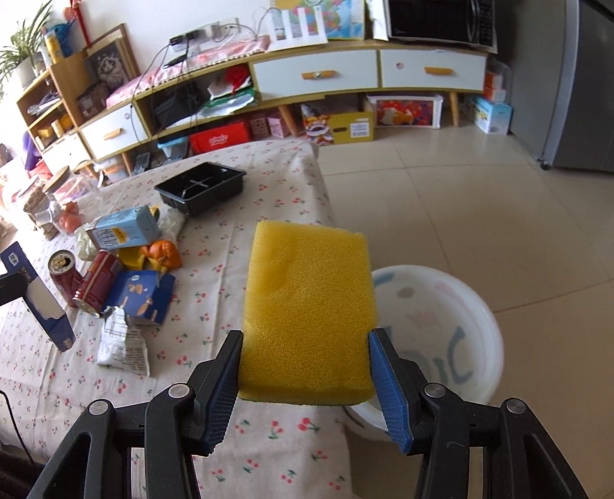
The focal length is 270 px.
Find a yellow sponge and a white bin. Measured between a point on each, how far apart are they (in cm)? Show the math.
Yellow sponge: at (307, 319), depth: about 11.3 cm
White bin: at (441, 326), depth: about 28.3 cm
Difference in the image plane: about 17.4 cm
Depth difference = 28.3 - 11.3 = 17.0 cm
Total distance = sqrt(difference in the image plane^2 + depth difference^2) = sqrt(17.4^2 + 17.0^2) = 24.3 cm
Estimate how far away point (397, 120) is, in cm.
101.7
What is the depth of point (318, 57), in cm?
80.2
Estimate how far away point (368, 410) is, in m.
0.20
